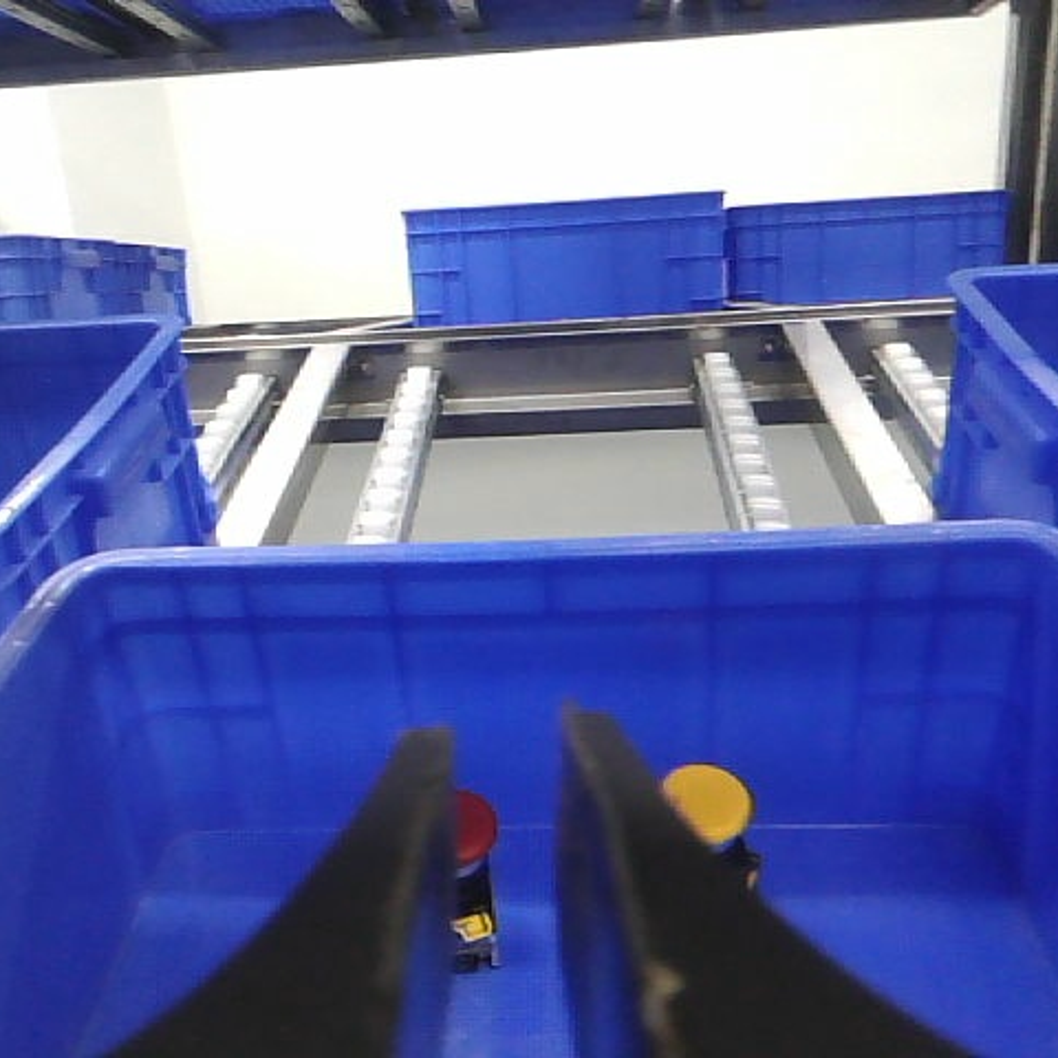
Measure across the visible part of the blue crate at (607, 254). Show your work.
Actual span ≈ 40.3 cm
Opposite edges: (410, 270), (722, 250)
Apparent span = √((722 - 410)² + (270 - 250)²) = 313 px
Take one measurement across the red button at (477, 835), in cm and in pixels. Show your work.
Actual span ≈ 2.8 cm
Opposite edges: (477, 794), (477, 860)
Apparent span = 860 - 794 = 66 px
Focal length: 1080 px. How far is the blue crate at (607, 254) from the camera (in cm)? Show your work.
Depth = focal length · actual span / apparent span = 1080 · 40.3 / 313 = 139.1 cm
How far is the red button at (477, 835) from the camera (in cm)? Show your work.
Depth = focal length · actual span / apparent span = 1080 · 2.8 / 66 = 45.8 cm
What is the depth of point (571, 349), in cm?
107.5
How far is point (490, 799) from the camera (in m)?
0.517
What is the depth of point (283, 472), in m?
0.852
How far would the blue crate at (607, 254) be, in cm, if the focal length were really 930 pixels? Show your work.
Depth = focal length · actual span / apparent span = 930 · 40.3 / 313 = 119.7 cm
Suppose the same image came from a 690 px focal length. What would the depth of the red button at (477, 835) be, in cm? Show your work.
Depth = focal length · actual span / apparent span = 690 · 2.8 / 66 = 29.3 cm
